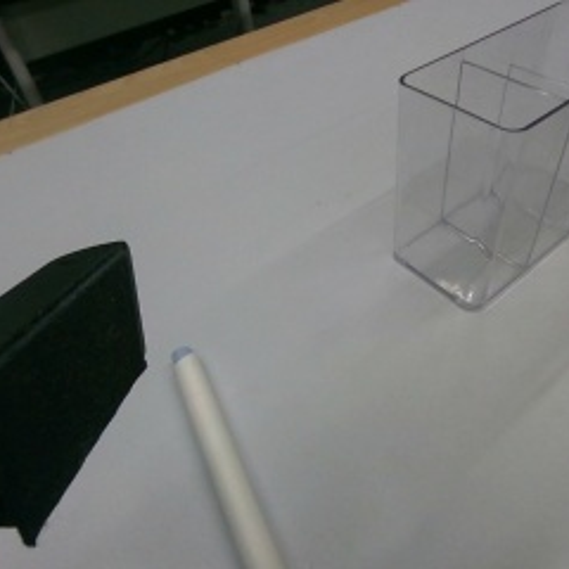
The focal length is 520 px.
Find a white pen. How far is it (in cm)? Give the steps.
Position in the image: (224, 463)
Endpoints: (206, 469), (241, 455)
Size in pixels = sqrt((241 - 206)**2 + (469 - 455)**2) = 38 px
True size ~ 1.4 cm
Distance from the camera = focal length * true size / size in pixels = 520 * 1.4 / 38 = 19.2 cm
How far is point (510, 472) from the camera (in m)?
0.204
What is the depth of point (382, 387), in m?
0.234
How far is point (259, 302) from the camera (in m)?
0.273
